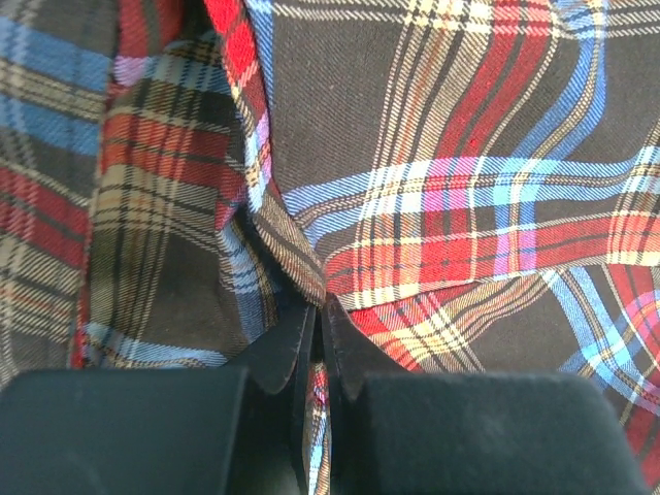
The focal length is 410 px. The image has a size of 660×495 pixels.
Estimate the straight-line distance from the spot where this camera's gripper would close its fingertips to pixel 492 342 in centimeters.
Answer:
8.0

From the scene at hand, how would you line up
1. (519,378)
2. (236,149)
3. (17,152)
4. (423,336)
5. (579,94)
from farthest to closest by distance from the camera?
(423,336)
(579,94)
(236,149)
(17,152)
(519,378)

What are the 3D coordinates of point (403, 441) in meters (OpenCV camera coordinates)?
(0.007, 0.016, 0.034)

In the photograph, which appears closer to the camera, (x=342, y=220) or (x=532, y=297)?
(x=342, y=220)

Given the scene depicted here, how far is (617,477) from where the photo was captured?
2.8 centimetres

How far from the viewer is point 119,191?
0.387 feet

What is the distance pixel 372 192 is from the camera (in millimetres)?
132

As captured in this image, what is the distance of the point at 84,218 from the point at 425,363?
0.432 ft

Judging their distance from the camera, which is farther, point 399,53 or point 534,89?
point 534,89

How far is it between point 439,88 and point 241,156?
0.198 ft

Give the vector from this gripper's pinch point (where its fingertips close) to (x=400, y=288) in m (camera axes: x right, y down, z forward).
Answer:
(0.031, -0.004, 0.004)

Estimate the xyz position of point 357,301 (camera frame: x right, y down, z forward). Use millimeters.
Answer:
(13, 18, 149)

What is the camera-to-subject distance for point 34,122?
85 mm

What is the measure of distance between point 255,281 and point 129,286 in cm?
4.2

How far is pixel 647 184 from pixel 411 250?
4.12 inches

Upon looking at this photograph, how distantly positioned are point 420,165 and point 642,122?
0.086 m

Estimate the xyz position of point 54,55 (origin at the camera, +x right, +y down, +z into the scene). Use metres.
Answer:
(-0.053, -0.039, 0.080)

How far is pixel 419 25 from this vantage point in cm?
10.3

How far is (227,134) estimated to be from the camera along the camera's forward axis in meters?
0.111

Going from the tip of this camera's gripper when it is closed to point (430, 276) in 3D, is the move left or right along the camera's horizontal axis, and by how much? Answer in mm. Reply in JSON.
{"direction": "right", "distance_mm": 43}

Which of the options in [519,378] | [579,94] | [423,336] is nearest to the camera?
[519,378]

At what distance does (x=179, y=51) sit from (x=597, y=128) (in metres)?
0.139

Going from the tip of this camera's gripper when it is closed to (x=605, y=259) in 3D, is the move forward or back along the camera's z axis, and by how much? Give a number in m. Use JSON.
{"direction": "forward", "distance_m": 0.030}

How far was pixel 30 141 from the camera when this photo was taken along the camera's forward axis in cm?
8.7

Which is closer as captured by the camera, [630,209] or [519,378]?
[519,378]

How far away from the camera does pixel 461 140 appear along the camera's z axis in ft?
0.438

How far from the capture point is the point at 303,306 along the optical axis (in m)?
0.124
